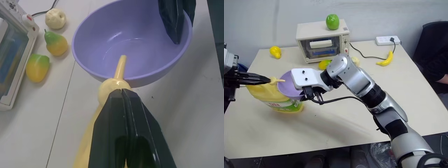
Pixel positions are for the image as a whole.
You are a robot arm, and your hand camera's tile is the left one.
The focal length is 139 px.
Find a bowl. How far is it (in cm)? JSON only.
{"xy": [136, 49], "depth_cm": 20.6}
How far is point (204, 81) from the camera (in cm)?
31.9
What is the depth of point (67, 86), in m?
0.402
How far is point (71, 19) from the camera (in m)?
0.523
